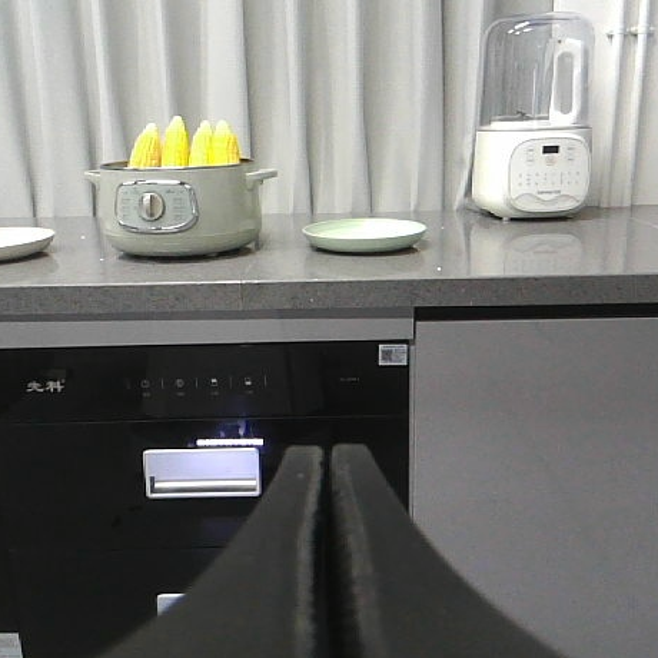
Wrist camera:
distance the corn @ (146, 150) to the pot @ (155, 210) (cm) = 19.5
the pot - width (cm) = 12.4
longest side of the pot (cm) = 24.1
